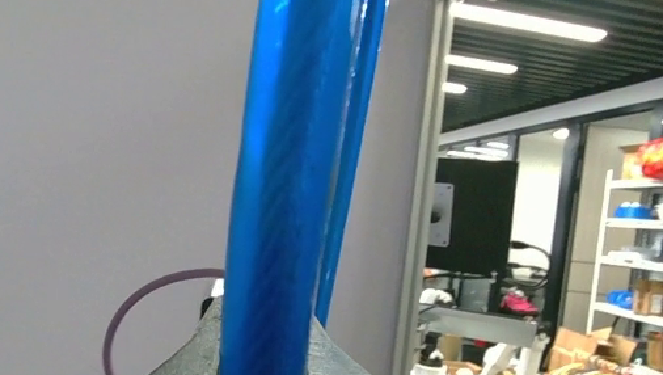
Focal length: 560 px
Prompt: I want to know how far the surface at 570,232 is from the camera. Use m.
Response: ~5.200m

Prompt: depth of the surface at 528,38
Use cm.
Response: ~454.1cm

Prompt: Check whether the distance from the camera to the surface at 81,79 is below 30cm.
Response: no

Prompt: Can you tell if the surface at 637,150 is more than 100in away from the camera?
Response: yes

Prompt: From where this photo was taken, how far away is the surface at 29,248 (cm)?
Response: ~74.0cm

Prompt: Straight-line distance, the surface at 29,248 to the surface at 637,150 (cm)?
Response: ~480.1cm

